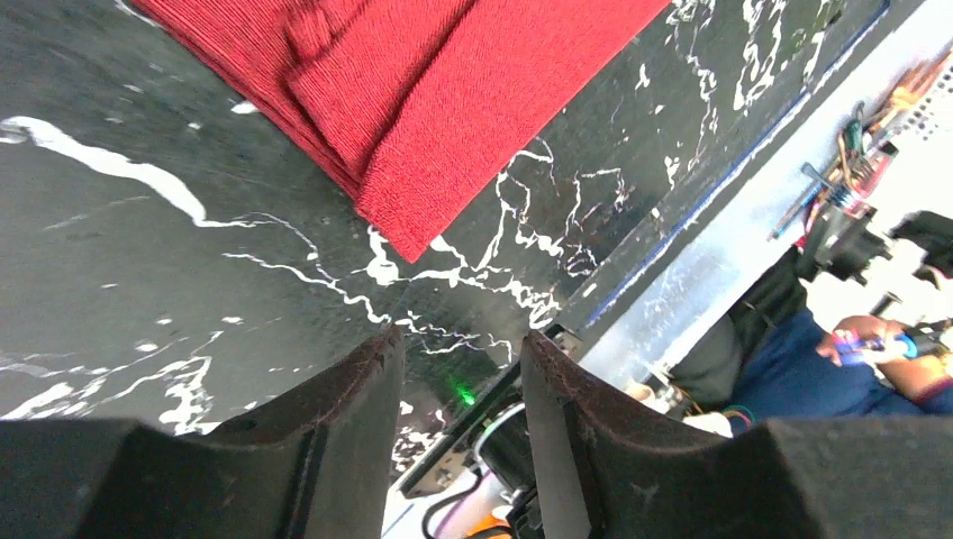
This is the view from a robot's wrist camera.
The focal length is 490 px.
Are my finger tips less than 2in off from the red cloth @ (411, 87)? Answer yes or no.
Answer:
no
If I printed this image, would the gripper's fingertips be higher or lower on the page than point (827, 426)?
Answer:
higher
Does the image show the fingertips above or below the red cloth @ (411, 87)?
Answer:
below
